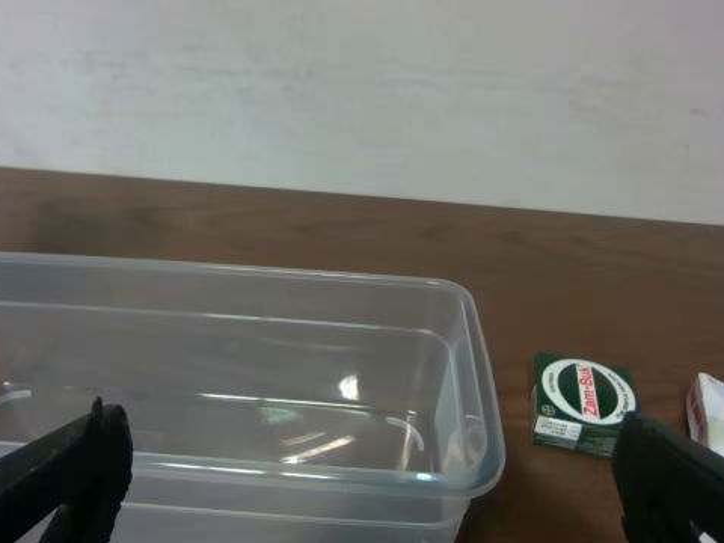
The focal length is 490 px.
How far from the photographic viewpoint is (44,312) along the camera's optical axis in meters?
0.29

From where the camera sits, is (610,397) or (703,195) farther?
(703,195)

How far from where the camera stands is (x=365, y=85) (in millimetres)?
537

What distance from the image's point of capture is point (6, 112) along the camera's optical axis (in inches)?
24.82

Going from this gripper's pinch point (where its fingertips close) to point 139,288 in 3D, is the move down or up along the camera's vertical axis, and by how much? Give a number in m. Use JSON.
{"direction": "up", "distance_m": 0.025}

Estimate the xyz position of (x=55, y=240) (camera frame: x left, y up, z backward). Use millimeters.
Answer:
(309, 31, -496)

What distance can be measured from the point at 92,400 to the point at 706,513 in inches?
13.23

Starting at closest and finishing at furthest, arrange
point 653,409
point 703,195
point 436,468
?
point 436,468
point 653,409
point 703,195

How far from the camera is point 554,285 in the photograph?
44.5cm

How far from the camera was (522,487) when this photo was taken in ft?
0.89

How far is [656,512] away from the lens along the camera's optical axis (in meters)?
0.08

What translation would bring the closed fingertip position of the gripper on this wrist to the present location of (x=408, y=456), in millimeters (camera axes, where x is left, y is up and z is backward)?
(-26, -74, -192)

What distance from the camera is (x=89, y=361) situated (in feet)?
1.02

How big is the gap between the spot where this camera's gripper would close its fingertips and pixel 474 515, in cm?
19.7

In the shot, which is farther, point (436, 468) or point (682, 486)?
point (436, 468)

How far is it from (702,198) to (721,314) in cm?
18.7

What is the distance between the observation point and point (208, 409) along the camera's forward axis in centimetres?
31.2

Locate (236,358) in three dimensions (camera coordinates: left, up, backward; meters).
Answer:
(0.077, -0.053, -0.303)

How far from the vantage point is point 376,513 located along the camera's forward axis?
0.20m

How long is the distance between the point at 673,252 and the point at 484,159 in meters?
0.22

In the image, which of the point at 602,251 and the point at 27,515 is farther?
the point at 602,251

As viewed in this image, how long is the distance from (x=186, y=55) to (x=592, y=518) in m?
0.58

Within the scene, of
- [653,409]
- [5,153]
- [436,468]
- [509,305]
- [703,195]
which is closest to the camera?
[436,468]

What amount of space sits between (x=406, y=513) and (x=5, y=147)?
2.390 feet

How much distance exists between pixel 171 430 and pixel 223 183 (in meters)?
0.40

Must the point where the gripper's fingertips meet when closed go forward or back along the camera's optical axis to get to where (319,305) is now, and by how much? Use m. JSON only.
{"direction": "forward", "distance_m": 0.183}

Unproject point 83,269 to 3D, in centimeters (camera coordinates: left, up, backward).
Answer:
(15.5, 0.1, -27.4)
